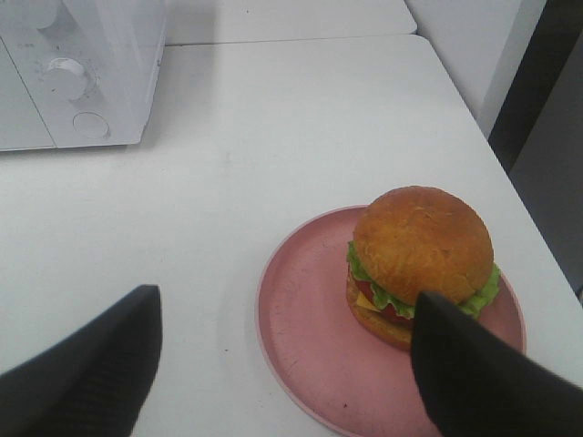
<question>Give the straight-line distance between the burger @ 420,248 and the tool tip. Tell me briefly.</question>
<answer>21.0 cm from the fingertips.</answer>
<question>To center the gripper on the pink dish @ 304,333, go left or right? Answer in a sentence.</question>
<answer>That's right.</answer>
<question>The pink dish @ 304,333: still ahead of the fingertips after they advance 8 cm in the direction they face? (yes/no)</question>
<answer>yes</answer>
